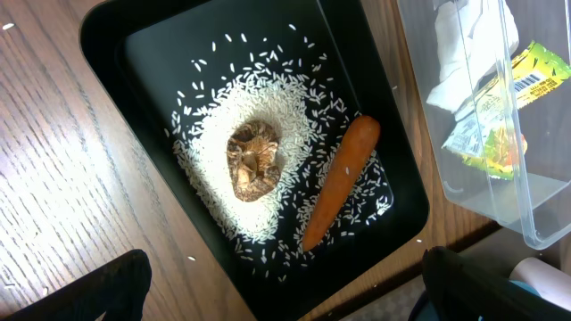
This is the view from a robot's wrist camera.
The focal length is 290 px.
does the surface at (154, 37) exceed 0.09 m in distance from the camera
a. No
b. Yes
b

